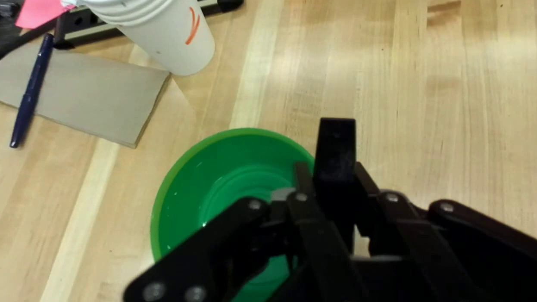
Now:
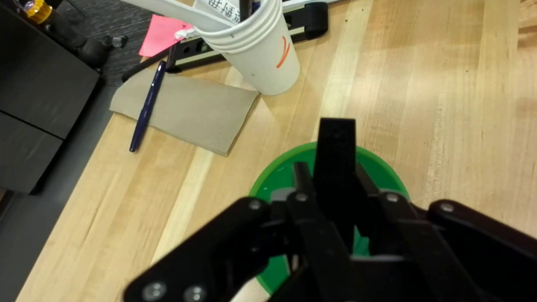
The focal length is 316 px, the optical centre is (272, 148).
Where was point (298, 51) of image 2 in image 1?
[211, 25]
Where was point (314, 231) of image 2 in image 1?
on the gripper
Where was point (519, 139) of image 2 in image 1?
[429, 118]
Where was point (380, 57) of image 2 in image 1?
[299, 34]
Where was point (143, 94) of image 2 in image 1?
[25, 76]
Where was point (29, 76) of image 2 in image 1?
out of view
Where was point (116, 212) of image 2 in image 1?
out of view
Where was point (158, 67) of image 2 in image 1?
[44, 42]
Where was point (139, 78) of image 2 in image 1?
[18, 55]
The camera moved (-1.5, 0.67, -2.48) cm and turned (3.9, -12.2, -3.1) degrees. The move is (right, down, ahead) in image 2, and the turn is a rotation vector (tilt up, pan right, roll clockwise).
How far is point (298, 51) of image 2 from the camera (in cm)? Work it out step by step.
Match in image 1: (211, 25)
Lens distortion: small
Without the rotation = (211, 25) rotated by (-3.9, 12.2, 3.1) degrees = (286, 50)
Shift in x = 286 - 298 = -12 px
Pixels from centre = 286 - 272 = 14 px
Depth = (focal length × move right - pixels from centre × move ahead) / shift = (316 × (-1.5) - 14 × (-2.48)) / (-12) = (-474 - (-34.72)) / (-12) = -439.28 / (-12) = 36.6 cm
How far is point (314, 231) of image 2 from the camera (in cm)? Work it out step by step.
Match in image 1: it moves with the camera, so can't triangulate
Depth ≈ 9.6 cm
